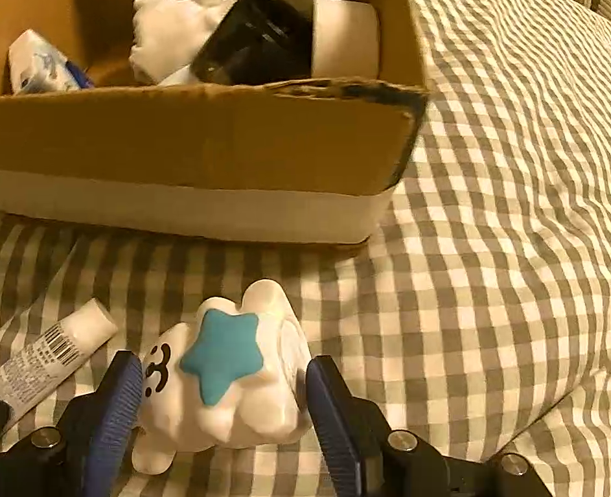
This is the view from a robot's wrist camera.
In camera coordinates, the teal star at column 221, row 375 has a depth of 0.104 m.
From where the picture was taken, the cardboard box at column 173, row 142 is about 0.121 m away.
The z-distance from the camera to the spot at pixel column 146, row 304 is 0.178 m.
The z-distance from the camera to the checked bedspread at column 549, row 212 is 0.226 m.
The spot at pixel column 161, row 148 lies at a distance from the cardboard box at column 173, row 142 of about 0.006 m.
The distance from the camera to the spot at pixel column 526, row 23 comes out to 0.348 m.
